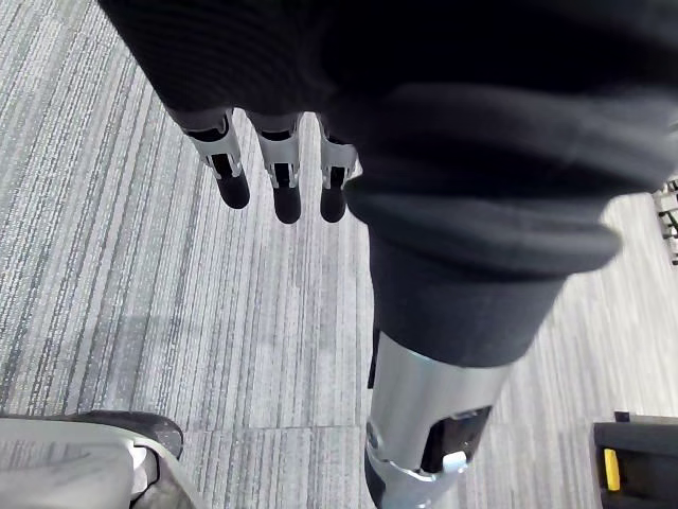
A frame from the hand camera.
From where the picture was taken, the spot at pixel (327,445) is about 43.5 centimetres away.
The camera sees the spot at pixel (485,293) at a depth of 5.2 centimetres.
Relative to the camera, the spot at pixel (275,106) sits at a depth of 7.2 centimetres.
